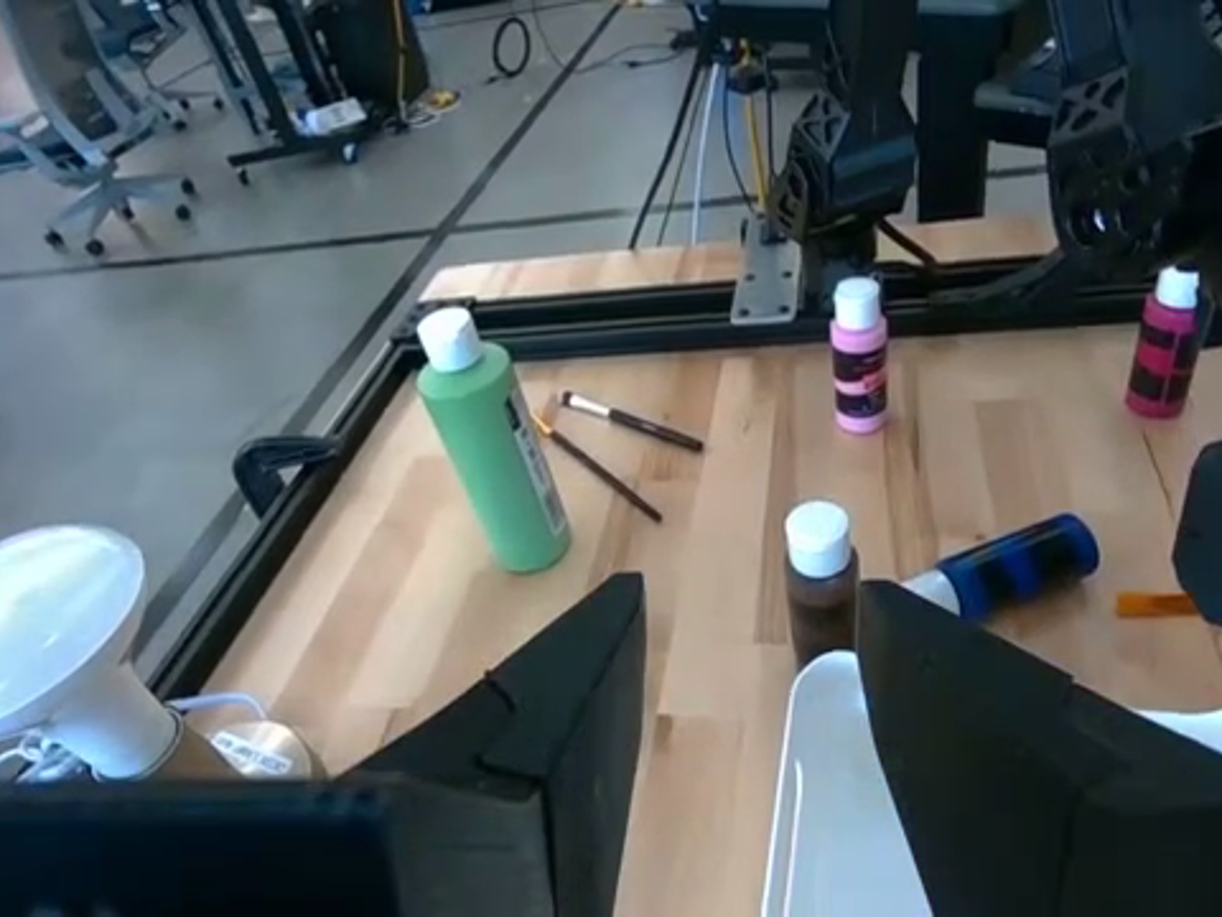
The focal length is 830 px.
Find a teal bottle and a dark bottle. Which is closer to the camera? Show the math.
Teal bottle: at (469, 385), depth ≈ 41.4 cm
Dark bottle: at (818, 523), depth ≈ 35.2 cm
Comparison: 35.2 < 41.4
Answer: dark bottle
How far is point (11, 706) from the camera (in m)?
0.27
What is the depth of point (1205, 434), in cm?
48.5
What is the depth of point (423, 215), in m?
3.08
